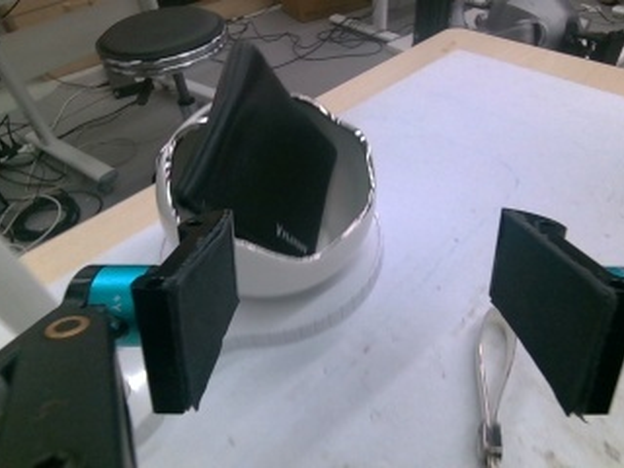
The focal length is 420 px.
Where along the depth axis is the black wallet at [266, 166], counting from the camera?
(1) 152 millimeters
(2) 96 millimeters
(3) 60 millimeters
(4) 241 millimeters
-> (4)
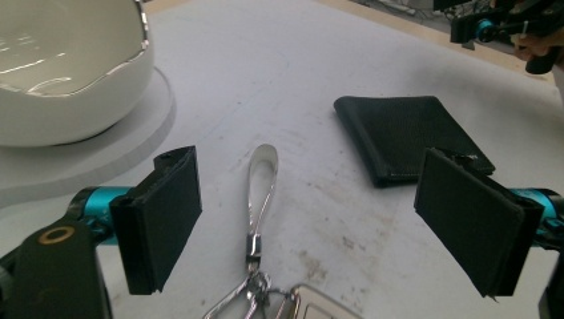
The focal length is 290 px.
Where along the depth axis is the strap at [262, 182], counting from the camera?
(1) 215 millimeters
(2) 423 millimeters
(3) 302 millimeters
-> (1)
